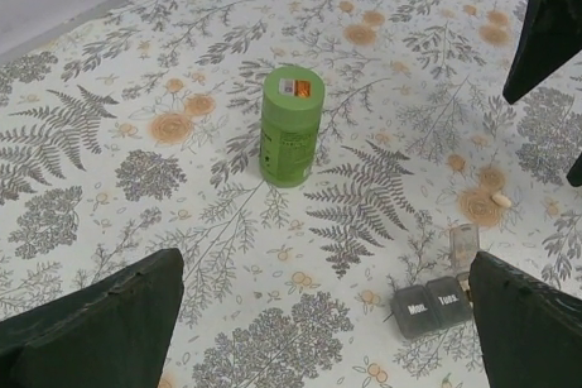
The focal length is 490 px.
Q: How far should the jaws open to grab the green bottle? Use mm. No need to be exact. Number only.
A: 47
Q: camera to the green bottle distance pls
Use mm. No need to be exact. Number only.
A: 390
